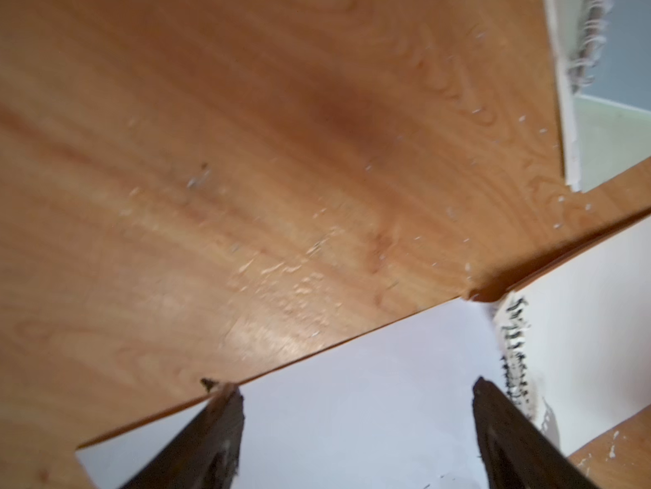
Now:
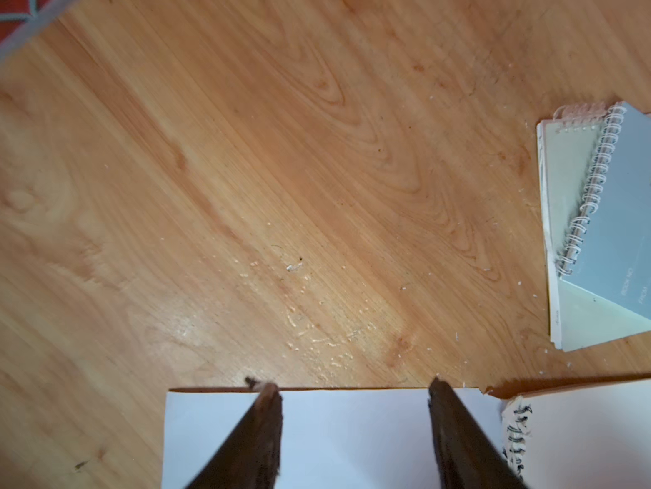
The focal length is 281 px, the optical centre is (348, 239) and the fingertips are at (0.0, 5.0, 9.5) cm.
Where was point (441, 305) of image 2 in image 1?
[422, 177]
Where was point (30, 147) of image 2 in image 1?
out of view
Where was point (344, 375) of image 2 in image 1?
[317, 301]
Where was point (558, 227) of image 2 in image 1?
[569, 16]
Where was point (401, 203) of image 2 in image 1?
[335, 34]
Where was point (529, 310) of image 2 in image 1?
[538, 152]
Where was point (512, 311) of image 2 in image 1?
[516, 159]
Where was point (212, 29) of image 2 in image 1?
out of view
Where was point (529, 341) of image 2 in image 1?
[539, 193]
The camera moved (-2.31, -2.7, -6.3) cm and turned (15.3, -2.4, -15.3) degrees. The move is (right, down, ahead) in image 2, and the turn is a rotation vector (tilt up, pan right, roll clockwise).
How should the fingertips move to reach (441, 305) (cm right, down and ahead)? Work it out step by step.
In image 1: (422, 177)
Lens distortion: small, but non-square pixels can throw off triangulation
Estimated depth ≈ 23.0 cm
Right of the camera ≈ 7.6 cm
Down from the camera ≈ 5.1 cm
From the fingertips = (right, down, depth) - fingertips = (7.6, 5.1, 23.0) - (0.0, 5.0, 9.5) = (7.6, 0.1, 13.5) cm
If I closed now, would that point be between the fingertips? no
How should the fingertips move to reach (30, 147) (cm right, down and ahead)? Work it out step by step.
In image 1: out of view, so can't triangulate
Estimated depth ≈ 18.3 cm
Right of the camera ≈ -20.8 cm
Down from the camera ≈ -5.6 cm
From the fingertips = (right, down, depth) - fingertips = (-20.8, -5.6, 18.3) - (0.0, 5.0, 9.5) = (-20.8, -10.6, 8.8) cm
If I closed now, would that point be between the fingertips? no
